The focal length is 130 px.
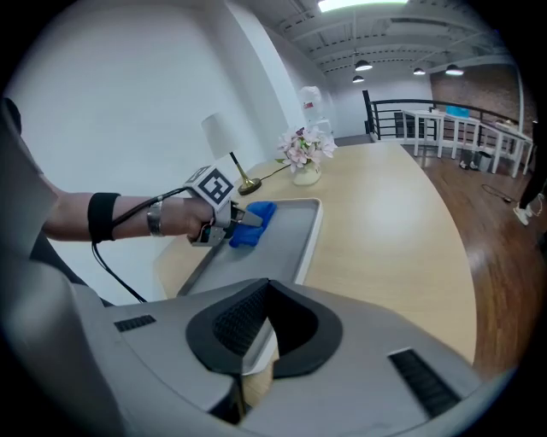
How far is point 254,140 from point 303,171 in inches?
33.25

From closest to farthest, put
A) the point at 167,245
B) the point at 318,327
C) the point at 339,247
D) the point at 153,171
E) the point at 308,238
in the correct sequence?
the point at 318,327 → the point at 339,247 → the point at 308,238 → the point at 153,171 → the point at 167,245

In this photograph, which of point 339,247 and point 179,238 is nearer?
point 339,247

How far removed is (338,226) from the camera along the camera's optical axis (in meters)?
0.274

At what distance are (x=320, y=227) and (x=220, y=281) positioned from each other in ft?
0.876

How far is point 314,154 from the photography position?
0.369 m

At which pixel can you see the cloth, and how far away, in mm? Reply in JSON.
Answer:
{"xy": [247, 235], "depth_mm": 305}

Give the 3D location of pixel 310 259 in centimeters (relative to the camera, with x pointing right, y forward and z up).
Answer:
(7.9, 24.4, -8.2)

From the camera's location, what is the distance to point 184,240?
535mm

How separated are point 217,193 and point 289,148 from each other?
0.272 m

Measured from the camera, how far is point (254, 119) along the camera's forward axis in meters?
1.015

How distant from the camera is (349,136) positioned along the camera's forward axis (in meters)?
3.659

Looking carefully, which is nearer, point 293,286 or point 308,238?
point 293,286

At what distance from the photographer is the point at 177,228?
0.205 meters

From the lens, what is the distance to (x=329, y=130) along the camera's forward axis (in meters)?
1.377

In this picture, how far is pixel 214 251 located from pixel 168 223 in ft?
0.618

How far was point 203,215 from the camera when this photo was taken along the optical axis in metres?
0.230

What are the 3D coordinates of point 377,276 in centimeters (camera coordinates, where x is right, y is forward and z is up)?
(17.3, 16.4, -9.5)
